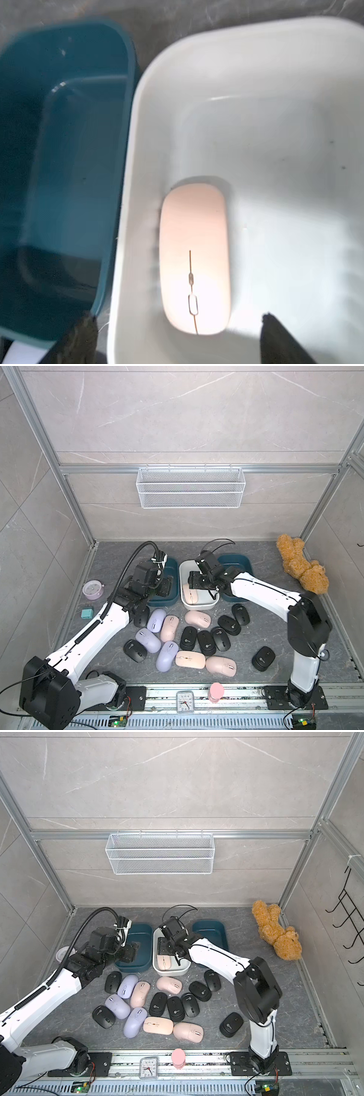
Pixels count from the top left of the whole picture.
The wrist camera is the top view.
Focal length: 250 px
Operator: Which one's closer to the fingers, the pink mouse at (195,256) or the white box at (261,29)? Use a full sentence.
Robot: From the fingertips, the nearer of the pink mouse at (195,256) and the white box at (261,29) is the pink mouse.
